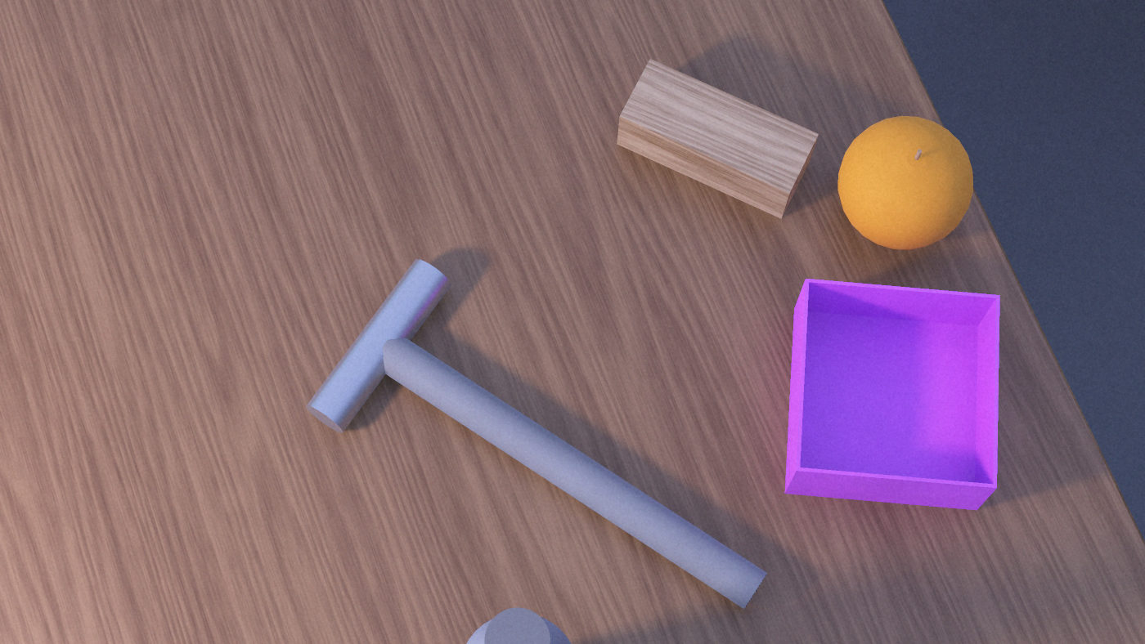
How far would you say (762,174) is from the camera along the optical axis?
1192 millimetres

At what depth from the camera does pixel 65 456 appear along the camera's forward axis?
1.17 m

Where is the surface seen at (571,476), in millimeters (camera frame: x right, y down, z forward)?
(-1, 89, 1148)

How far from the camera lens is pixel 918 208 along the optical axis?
116.2 cm

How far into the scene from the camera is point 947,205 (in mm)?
1166

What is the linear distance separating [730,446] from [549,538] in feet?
0.40

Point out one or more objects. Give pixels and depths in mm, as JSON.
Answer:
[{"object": "block", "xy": [716, 138], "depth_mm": 1199}, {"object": "bin", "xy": [894, 395], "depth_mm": 1189}]

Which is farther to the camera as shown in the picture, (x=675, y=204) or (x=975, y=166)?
(x=975, y=166)

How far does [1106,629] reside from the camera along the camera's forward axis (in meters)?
1.15

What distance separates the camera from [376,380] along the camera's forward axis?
1170 mm

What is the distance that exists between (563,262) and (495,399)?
0.10 m

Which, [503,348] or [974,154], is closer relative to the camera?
[503,348]

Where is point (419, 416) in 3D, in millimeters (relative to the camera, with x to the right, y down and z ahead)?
(-90, 56, 1183)

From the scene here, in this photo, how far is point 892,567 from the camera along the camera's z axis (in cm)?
115.9

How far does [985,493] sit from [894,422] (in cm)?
7.6

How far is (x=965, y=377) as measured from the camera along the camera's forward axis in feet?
3.92

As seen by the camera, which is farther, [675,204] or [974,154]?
[974,154]

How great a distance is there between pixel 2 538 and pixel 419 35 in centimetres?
40.0
